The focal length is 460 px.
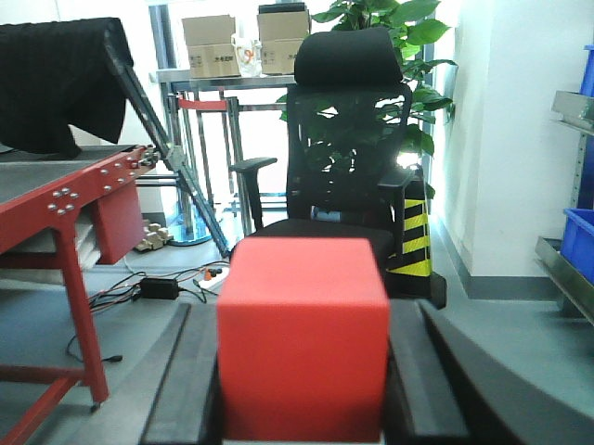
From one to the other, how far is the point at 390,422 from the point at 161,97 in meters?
3.032

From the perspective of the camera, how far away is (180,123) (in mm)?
2584

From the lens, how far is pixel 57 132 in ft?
4.936

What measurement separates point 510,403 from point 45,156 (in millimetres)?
1806

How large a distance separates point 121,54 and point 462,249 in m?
1.575

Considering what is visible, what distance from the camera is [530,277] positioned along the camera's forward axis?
187.7 cm

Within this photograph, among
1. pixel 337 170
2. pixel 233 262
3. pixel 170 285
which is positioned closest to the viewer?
pixel 233 262

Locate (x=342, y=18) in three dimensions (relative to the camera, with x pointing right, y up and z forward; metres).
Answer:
(0.221, 0.924, 2.252)

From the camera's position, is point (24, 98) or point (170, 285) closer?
point (24, 98)

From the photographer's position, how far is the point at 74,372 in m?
1.451

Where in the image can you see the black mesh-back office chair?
(348, 120)

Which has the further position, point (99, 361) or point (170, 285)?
point (170, 285)

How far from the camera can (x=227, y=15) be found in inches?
87.64

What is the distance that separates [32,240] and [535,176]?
1.721 metres

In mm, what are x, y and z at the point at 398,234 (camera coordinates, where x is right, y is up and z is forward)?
(334, -90, 1504)

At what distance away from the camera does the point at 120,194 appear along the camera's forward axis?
1.572 meters

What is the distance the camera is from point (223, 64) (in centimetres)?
232.3

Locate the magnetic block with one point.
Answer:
(302, 337)

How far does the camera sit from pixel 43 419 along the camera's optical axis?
1.334 m
